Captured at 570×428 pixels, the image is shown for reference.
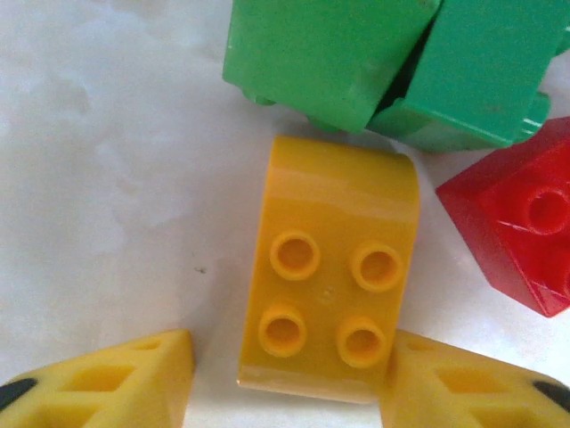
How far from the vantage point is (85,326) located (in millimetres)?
93

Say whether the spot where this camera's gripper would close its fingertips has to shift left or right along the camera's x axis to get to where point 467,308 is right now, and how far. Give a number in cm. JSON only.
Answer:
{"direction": "right", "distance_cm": 4.9}

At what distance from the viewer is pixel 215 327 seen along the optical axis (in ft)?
0.30

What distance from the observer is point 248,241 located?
9.0 cm

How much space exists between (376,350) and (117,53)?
9.0 cm

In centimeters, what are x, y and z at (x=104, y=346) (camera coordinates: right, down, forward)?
(-4.7, 3.5, 9.4)

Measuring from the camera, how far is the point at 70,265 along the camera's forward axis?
91 mm

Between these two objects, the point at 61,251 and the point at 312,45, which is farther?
the point at 61,251

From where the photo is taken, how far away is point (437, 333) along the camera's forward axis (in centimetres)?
9.4

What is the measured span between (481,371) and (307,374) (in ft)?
0.11

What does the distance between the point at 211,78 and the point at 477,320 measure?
0.09m

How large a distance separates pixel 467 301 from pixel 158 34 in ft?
0.34

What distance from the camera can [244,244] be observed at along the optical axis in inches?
3.54

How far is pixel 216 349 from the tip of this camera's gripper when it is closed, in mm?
18

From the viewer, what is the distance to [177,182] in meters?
0.09

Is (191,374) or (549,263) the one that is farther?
(191,374)

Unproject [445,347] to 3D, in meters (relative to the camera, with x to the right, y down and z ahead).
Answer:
(0.037, 0.029, 0.078)

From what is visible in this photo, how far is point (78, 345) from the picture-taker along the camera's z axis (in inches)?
3.69

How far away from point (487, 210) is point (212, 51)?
2.79 inches

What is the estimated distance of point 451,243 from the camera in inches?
3.55

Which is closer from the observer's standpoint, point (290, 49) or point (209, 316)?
point (290, 49)

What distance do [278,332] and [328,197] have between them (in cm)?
3.0

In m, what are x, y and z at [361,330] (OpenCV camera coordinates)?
(0.017, 0.024, 0.073)

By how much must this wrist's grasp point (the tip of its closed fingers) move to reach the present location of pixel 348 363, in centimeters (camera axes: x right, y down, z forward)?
(1.3, -0.4, -2.3)
